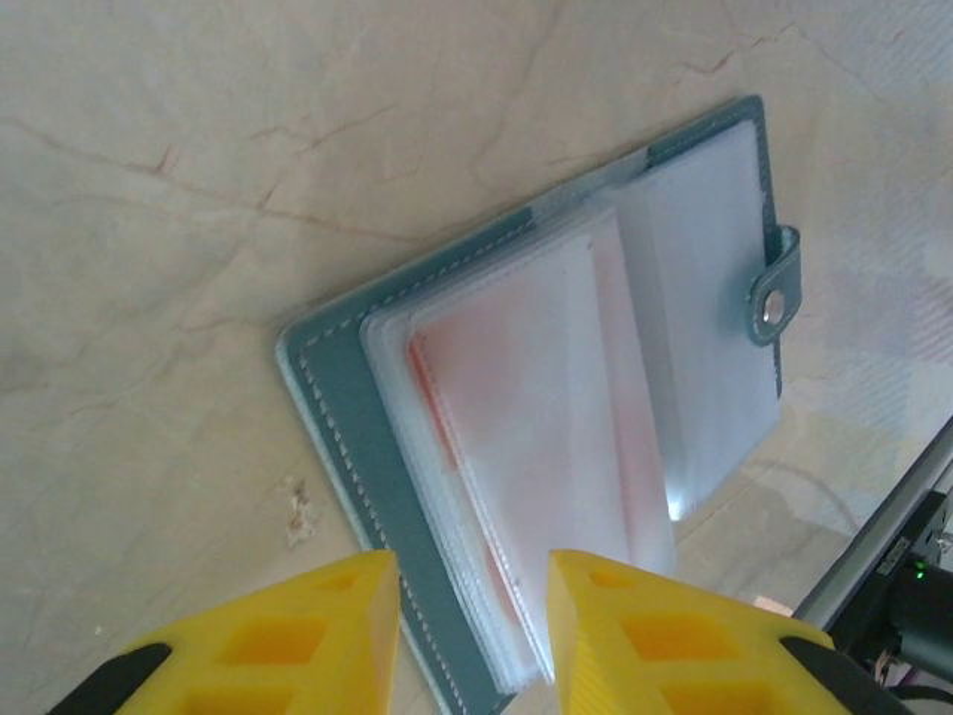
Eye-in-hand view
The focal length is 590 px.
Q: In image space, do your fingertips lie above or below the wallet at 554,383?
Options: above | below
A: below
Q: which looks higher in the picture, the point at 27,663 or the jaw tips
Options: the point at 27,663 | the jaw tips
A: the jaw tips
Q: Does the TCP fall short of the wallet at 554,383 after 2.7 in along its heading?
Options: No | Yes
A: No
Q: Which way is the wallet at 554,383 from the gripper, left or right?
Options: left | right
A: right
